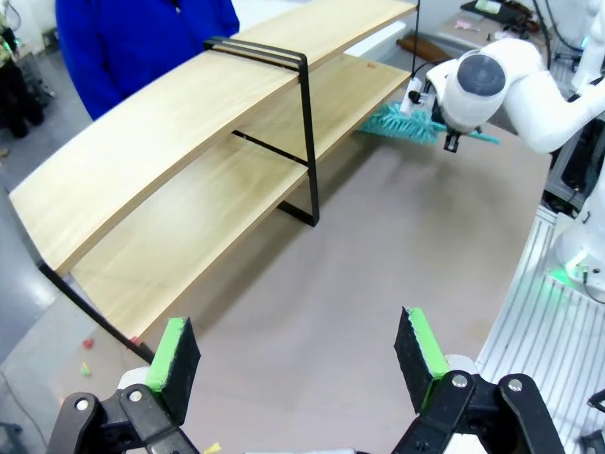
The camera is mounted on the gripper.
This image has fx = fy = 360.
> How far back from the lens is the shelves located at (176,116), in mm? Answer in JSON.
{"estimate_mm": 431}
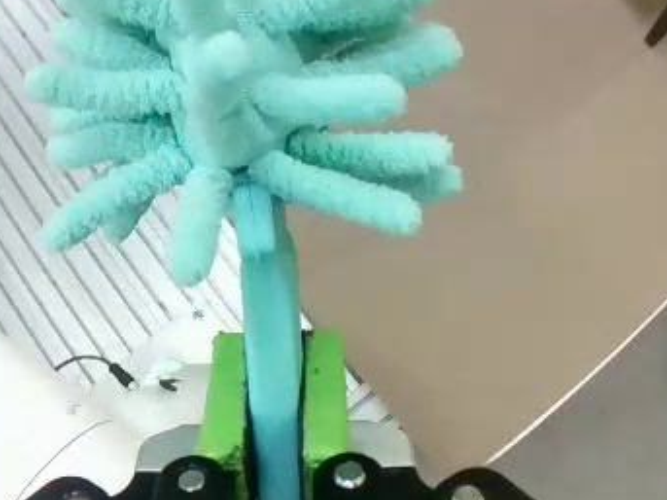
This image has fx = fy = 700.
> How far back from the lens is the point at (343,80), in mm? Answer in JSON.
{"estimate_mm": 100}
